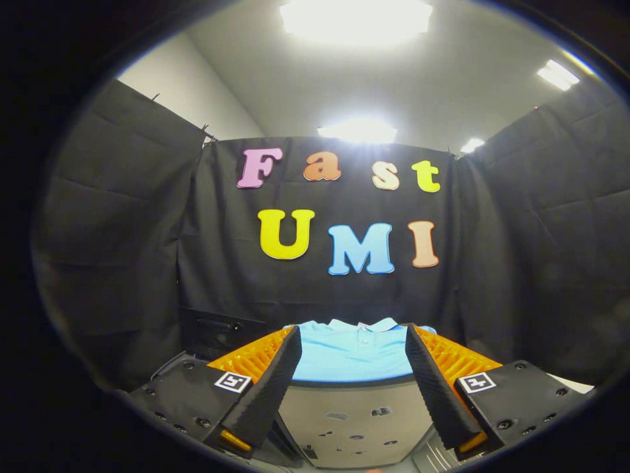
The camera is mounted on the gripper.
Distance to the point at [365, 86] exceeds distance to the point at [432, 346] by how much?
174.9cm
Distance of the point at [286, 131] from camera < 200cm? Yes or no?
no
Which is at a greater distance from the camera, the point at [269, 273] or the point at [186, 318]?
the point at [269, 273]
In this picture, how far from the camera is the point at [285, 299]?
112.6cm
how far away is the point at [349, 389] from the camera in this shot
27.7cm
